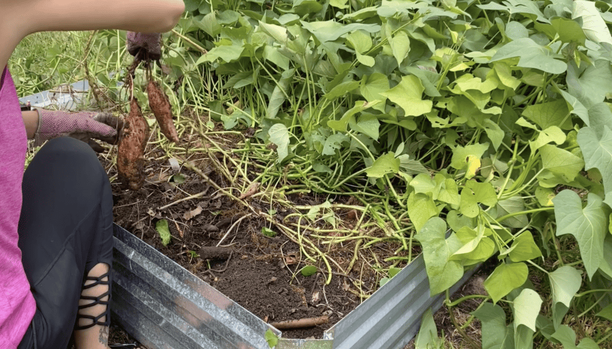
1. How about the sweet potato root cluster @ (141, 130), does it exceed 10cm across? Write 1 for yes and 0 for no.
1
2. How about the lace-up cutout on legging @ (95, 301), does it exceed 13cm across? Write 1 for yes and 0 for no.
0
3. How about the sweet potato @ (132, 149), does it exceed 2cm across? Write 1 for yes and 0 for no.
1
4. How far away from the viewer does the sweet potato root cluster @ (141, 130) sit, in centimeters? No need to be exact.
175
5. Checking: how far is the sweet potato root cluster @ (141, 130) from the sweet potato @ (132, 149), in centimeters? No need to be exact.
5
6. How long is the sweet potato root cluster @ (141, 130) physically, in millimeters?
294
